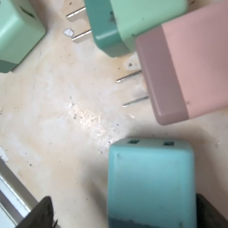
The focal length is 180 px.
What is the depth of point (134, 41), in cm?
9.2
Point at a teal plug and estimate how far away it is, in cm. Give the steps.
Location: (152, 187)
Edge pixels: (107, 199), (196, 199)
Apparent size = 196 − 107 = 89 px
Real size ≈ 4.1 cm
Depth = focal length × real size / apparent size = 180 × 4.1 / 89 = 8.3 cm
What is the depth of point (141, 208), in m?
0.084
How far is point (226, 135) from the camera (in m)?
0.095
